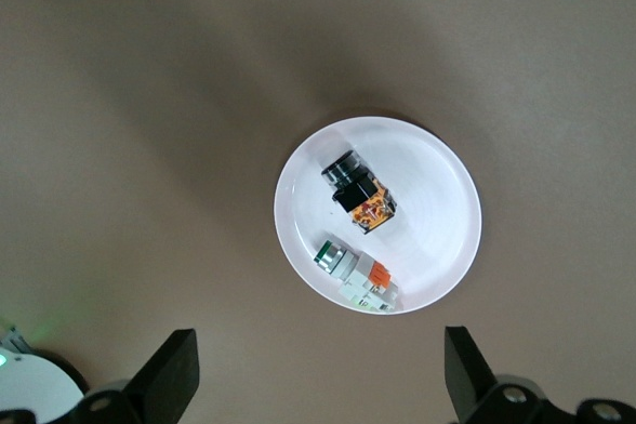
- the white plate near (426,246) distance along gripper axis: 21.4 cm
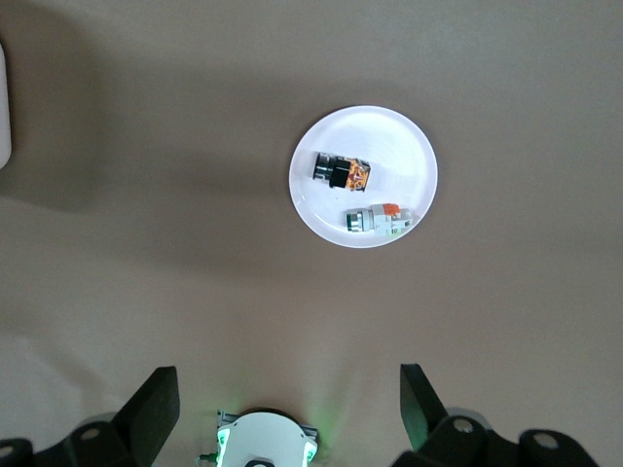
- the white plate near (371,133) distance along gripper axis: 31.4 cm
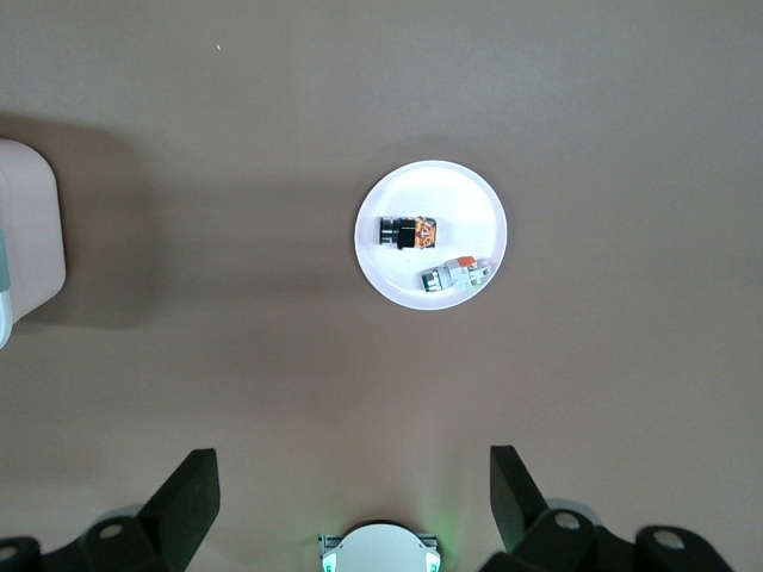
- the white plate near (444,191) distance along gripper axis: 40.7 cm
